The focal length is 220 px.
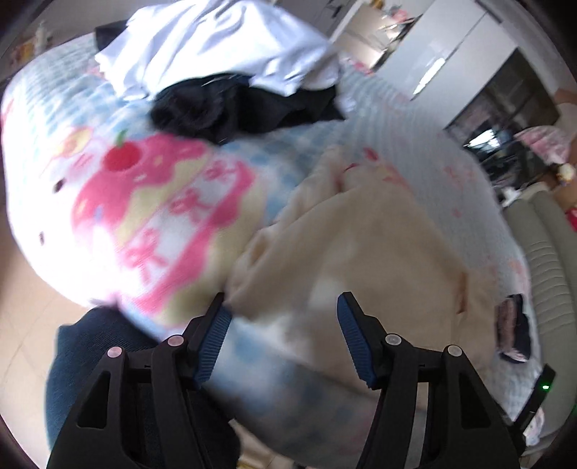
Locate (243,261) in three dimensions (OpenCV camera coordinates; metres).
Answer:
(-0.023, 0.013, 0.124)

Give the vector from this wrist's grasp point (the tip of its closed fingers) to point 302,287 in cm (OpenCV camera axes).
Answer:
(1.1, -0.5, 0.2)

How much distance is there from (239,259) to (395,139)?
518 millimetres

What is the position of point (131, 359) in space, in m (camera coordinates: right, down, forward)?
(-0.058, 0.046, 0.061)

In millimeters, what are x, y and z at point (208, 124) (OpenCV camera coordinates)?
(-59, -90, 151)

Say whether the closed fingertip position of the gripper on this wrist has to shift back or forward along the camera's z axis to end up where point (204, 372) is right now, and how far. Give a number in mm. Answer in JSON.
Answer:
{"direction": "back", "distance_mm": 63}

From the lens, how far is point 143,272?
10.0cm

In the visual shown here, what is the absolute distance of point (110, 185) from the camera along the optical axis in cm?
10.4

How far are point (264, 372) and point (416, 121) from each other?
1.009 meters

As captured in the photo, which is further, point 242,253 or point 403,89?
point 403,89

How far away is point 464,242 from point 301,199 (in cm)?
43.4

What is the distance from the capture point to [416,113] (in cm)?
77.8

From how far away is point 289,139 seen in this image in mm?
240

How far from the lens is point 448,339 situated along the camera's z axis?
174 mm

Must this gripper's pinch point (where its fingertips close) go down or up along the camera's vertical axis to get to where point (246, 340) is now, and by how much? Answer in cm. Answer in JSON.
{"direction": "down", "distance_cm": 2.4}

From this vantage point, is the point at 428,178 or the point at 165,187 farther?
the point at 428,178

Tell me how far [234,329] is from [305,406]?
0.070 meters

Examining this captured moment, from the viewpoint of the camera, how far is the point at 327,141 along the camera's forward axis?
0.927 ft

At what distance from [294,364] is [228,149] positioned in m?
0.159

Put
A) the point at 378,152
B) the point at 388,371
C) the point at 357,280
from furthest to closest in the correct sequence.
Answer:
the point at 378,152 → the point at 357,280 → the point at 388,371

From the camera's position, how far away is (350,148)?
0.994 ft

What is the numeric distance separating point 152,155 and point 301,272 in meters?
0.128

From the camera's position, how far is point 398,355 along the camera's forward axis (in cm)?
6.4

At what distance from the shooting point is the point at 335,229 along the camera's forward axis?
6.20 inches

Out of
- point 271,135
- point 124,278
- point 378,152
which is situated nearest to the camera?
point 124,278

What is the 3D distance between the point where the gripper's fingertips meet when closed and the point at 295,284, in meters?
0.010
